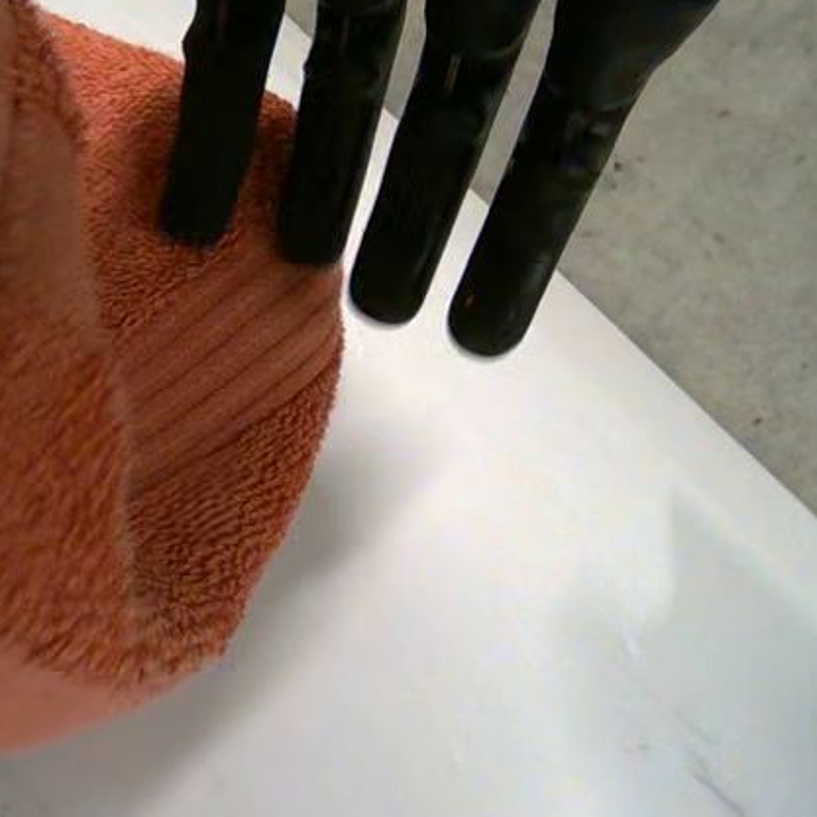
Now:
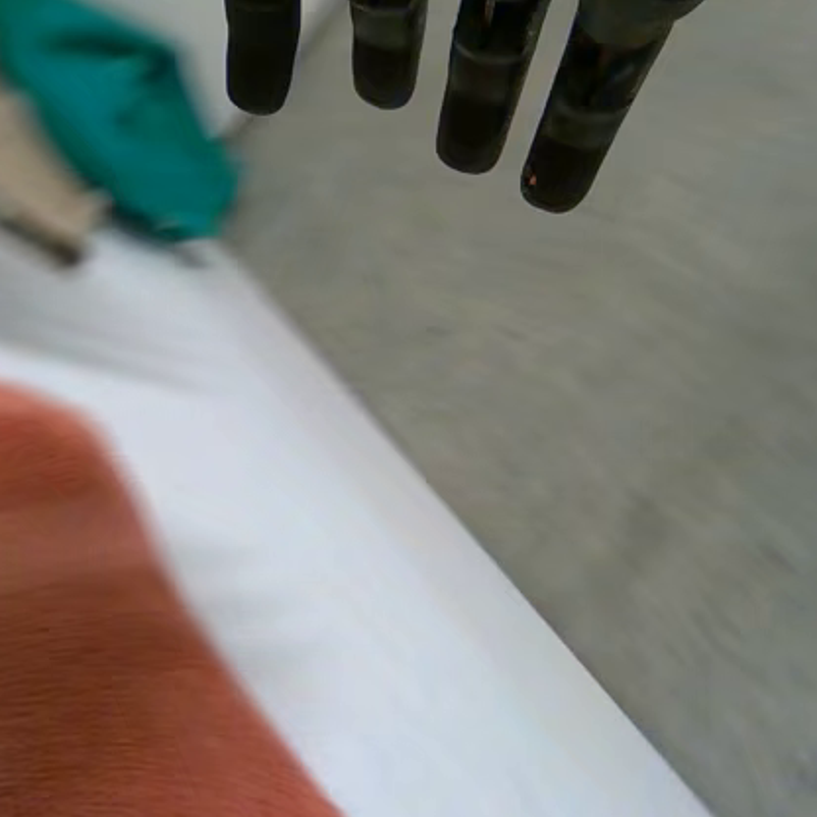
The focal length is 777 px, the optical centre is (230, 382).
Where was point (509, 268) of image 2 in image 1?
out of view
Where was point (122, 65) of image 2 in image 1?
out of view
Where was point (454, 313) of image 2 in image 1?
out of view
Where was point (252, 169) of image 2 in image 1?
out of view
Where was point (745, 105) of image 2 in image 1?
out of view
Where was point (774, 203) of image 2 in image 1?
out of view
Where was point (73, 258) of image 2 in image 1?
out of view
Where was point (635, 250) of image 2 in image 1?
out of view
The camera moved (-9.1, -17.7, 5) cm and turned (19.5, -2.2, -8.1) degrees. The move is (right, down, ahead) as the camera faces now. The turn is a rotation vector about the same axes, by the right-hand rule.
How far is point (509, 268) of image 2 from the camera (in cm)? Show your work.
In image 1: out of view, so can't triangulate
Depth ≈ 67.6 cm
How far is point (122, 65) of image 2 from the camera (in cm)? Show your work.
In image 1: out of view, so can't triangulate
Depth ≈ 65.4 cm
